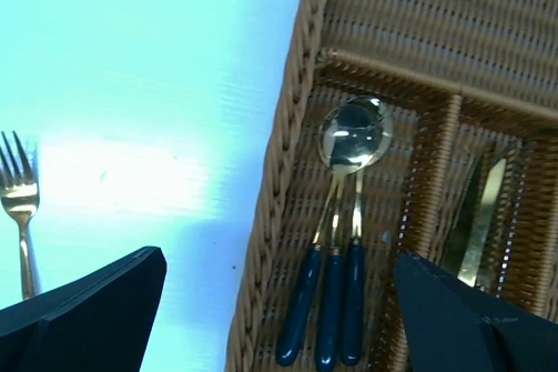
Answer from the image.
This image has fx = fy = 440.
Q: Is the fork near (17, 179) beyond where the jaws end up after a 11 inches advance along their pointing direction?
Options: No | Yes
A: No
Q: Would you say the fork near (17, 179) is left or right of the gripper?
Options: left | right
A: left
